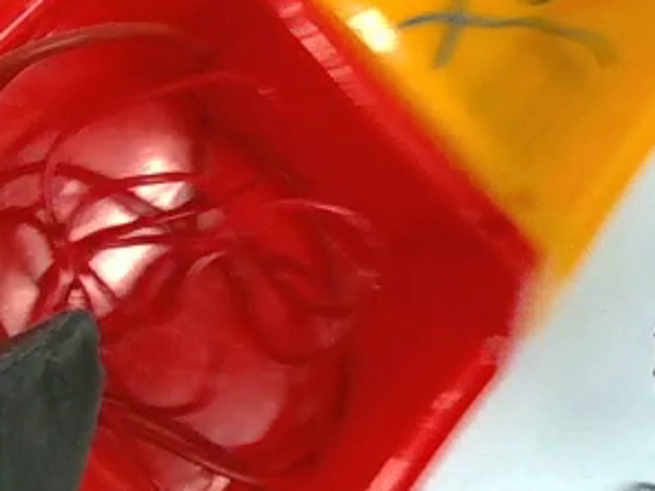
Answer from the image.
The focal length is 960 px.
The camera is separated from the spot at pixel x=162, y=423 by 29 centimetres.
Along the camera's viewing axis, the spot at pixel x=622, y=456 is 37 centimetres out.
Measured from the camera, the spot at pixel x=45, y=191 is 28 centimetres away.
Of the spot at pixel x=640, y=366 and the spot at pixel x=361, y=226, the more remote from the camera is the spot at pixel x=640, y=366.
